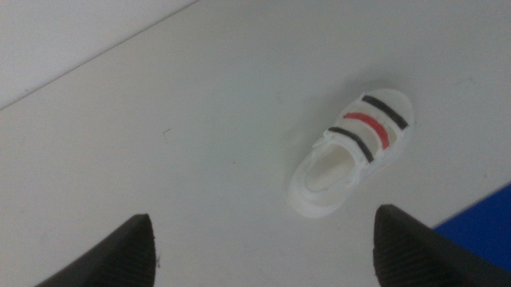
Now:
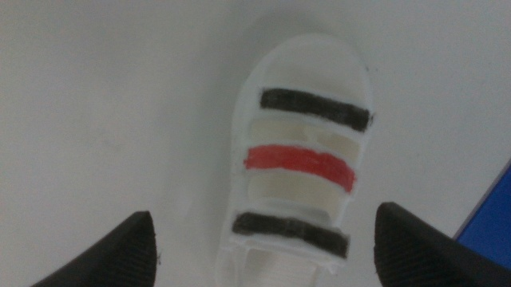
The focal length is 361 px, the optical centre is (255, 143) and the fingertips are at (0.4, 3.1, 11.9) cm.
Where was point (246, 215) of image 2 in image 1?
[335, 127]
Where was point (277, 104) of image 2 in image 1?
[369, 101]
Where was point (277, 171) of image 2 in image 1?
[357, 121]
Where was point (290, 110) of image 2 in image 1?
[374, 105]
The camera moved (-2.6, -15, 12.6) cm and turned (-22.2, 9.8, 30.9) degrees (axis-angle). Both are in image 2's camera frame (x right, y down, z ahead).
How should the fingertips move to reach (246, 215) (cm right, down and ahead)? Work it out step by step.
Same point in image 1: (335, 127)
Lens distortion: small
With the camera's turn undone = (335, 127) rotated by (22.2, -9.8, -30.9) degrees = (219, -42)
Disparity in y = -42 − 215 = -257 px
Pixels from centre = -42 − 143 = -185 px
Depth = (focal length × move down − pixels from centre × move ahead) ÷ disparity = (361 × (-15) − (-185) × 12.6) ÷ (-257) = (-5415 − (-2331)) ÷ (-257) = -3084 ÷ (-257) = 12.0 cm
Right of the camera = (x − centre x) × depth ÷ focal length = (246 − 255) × 12.0 ÷ 361 = -0.3 cm
Down from the camera = (y − centre y) × depth ÷ focal length = (215 − 143) × 12.0 ÷ 361 = 2.4 cm
Offset = (right, down, depth) − fingertips = (-0.3, 2.4, 12.0) − (0.4, 3.1, 11.9) = (-0.7, -0.7, 0.1) cm
Between the fingers? yes
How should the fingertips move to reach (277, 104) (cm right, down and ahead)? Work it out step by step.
Same point in image 1: (369, 101)
Lens distortion: small
With the camera's turn undone = (369, 101) rotated by (22.2, -9.8, -30.9) degrees = (236, -90)
Disparity in y = -90 − 104 = -194 px
Pixels from centre = -90 − 143 = -233 px
Depth = (focal length × move down − pixels from centre × move ahead) ÷ disparity = (361 × (-15) − (-233) × 12.6) ÷ (-194) = (-5415 − (-2935.8)) ÷ (-194) = -2479.2 ÷ (-194) = 12.8 cm
Right of the camera = (x − centre x) × depth ÷ focal length = (277 − 255) × 12.8 ÷ 361 = 0.8 cm
Down from the camera = (y − centre y) × depth ÷ focal length = (104 − 143) × 12.8 ÷ 361 = -1.4 cm
Offset = (right, down, depth) − fingertips = (0.8, -1.4, 12.8) − (0.4, 3.1, 11.9) = (0.4, -4.5, 0.9) cm
Between the fingers? no
